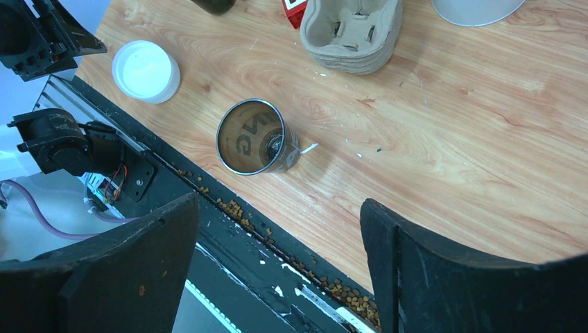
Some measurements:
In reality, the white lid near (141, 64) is 9.3 centimetres wide.
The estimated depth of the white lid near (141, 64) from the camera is 48.0 centimetres.
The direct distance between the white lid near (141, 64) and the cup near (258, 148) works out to 25.3 centimetres.
